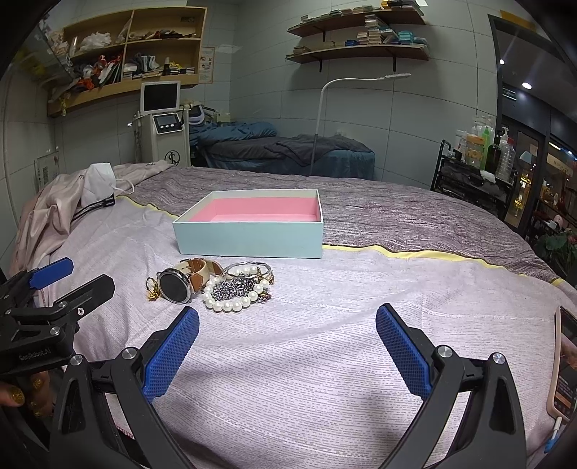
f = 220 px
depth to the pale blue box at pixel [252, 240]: 10.6 inches
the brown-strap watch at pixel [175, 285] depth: 8.0 inches
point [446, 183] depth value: 27.5 inches
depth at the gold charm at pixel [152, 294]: 8.2 inches
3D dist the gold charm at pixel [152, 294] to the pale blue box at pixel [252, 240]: 5.4 inches
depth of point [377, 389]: 4.7 inches
